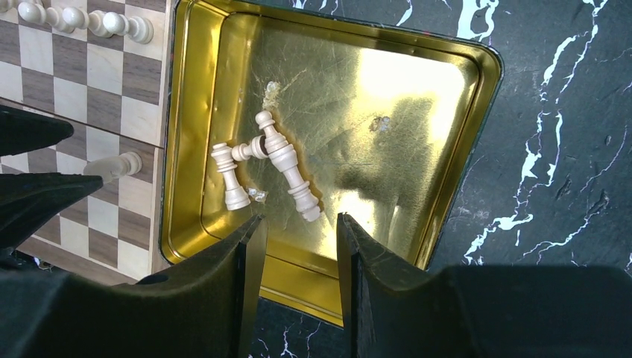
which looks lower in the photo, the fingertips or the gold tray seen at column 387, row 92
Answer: the fingertips
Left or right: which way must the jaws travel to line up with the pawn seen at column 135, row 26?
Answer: left
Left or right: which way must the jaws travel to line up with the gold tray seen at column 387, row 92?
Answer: right
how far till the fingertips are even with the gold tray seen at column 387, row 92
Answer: around 3.5 inches
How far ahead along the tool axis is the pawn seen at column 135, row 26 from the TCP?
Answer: around 4.7 inches
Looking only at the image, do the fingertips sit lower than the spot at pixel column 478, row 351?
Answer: no
